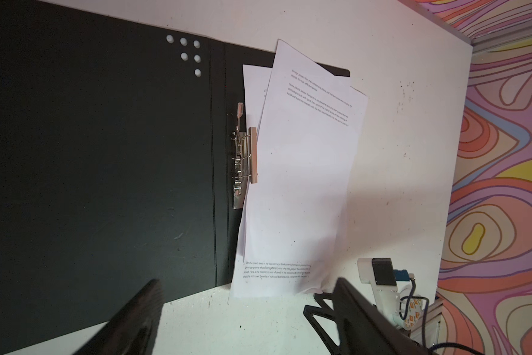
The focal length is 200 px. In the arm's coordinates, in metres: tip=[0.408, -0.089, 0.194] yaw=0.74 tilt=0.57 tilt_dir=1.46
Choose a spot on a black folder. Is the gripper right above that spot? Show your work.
Black folder: at (93, 132)
Going straight down, the gripper lands at: (179, 207)
Offset right in the image ≈ -0.084 m
Offset up in the image ≈ 0.083 m
Image right, in the arm's axes = (cos(yaw), sin(yaw)) = (cos(0.74), sin(0.74)) = (0.738, 0.674)
Image up, in the arm's axes = (-sin(yaw), cos(yaw)) = (-0.674, 0.738)
Move = offset right × image right + offset up × image up = -0.084 × (0.738, 0.674) + 0.083 × (-0.674, 0.738) = (-0.118, 0.005) m
Target = tip + move = (0.408, -0.089) + (-0.118, 0.005) = (0.290, -0.084) m
Distance to move = √((-0.118)² + 0.005²) = 0.118 m
Lined up (within 0.02 m)? 0.118 ≥ 0.02, so no
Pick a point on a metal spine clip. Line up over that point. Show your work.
Metal spine clip: at (243, 140)
Going straight down, the gripper lands at: (179, 207)
Offset right in the image ≈ 0.083 m
Offset up in the image ≈ 0.080 m
Image right, in the arm's axes = (cos(yaw), sin(yaw)) = (cos(0.74), sin(0.74)) = (0.738, 0.674)
Image up, in the arm's axes = (-sin(yaw), cos(yaw)) = (-0.674, 0.738)
Move = offset right × image right + offset up × image up = 0.083 × (0.738, 0.674) + 0.080 × (-0.674, 0.738) = (0.007, 0.115) m
Target = tip + move = (0.408, -0.089) + (0.007, 0.115) = (0.415, 0.026) m
Distance to move = √(0.007² + 0.115²) = 0.115 m
Already lined up (within 0.02 m)? 0.115 ≥ 0.02, so no
